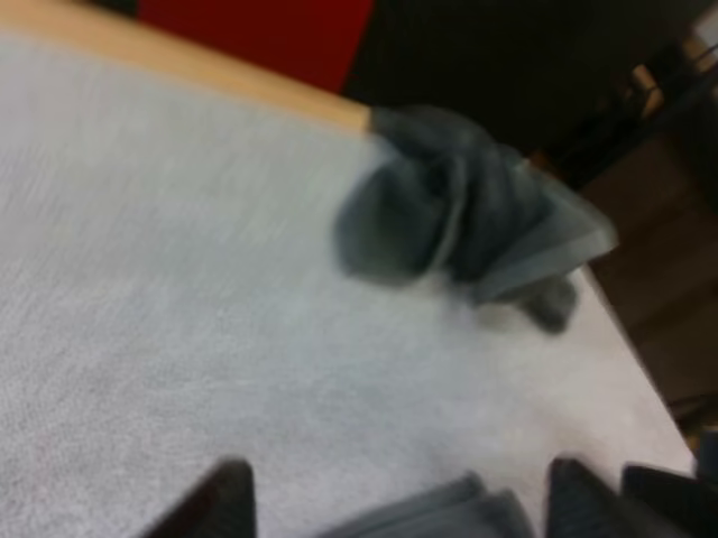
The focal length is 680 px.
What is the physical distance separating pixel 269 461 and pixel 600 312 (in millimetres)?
353

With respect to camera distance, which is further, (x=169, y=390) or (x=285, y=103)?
(x=285, y=103)

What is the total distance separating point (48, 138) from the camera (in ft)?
0.990

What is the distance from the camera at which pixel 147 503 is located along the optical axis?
248 millimetres

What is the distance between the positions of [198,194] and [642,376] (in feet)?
1.237

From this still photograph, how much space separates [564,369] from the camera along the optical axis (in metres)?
0.473

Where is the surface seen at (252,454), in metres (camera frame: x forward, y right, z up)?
(0.285, -0.050, -0.072)

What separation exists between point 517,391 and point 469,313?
5.7 centimetres

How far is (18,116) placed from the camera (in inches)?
11.71

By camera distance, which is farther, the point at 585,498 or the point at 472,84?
the point at 472,84

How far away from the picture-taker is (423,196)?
0.457 metres

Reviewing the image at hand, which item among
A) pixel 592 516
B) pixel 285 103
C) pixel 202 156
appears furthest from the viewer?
pixel 285 103

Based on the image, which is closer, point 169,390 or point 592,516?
point 592,516

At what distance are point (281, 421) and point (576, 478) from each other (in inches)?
8.65

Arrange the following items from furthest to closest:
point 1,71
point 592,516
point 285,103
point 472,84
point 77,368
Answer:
point 472,84, point 285,103, point 1,71, point 77,368, point 592,516

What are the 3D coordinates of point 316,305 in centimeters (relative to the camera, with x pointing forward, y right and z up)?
(35.4, -2.9, -1.3)

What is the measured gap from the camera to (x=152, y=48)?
38.3 centimetres

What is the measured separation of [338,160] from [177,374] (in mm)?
199

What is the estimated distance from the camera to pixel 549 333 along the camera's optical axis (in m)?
0.485

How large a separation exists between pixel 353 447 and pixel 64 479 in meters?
0.129

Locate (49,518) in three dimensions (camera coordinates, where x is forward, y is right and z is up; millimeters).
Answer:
(226, -106, -78)

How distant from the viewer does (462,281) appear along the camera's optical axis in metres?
0.452

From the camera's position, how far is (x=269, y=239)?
1.172ft
